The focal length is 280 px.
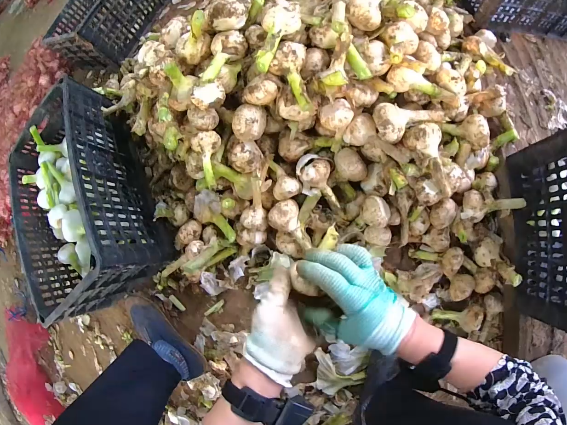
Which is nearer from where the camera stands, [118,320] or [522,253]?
[522,253]

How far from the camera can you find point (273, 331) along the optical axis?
0.922 feet

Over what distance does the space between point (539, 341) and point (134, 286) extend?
896 millimetres

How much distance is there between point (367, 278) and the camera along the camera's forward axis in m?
0.28

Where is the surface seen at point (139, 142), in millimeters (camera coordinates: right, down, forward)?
(-343, -162, 592)

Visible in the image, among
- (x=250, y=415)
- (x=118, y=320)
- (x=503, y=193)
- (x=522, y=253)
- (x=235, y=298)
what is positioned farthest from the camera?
(x=118, y=320)

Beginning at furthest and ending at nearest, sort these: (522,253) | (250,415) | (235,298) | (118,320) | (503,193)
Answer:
(118,320), (235,298), (503,193), (522,253), (250,415)

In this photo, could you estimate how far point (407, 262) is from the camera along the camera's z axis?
1.621ft

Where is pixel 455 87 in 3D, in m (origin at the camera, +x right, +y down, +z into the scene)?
(0.251, -0.190, 0.336)

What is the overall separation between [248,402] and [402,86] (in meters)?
0.46

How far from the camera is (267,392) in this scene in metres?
0.27

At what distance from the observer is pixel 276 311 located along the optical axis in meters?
0.29

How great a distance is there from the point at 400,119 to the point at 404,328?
276mm

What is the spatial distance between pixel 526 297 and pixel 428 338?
0.888 feet

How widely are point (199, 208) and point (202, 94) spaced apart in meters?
0.22

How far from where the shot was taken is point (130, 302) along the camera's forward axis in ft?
1.86

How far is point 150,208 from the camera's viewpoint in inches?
22.78

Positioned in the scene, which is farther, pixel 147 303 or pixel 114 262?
pixel 147 303

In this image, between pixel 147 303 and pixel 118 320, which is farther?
pixel 118 320

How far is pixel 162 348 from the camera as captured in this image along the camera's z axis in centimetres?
49.2

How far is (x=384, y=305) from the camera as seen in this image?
277 millimetres

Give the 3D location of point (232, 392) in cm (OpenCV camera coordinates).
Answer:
(-6.4, 20.0, 26.8)

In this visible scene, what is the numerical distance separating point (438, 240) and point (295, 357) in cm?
33.1
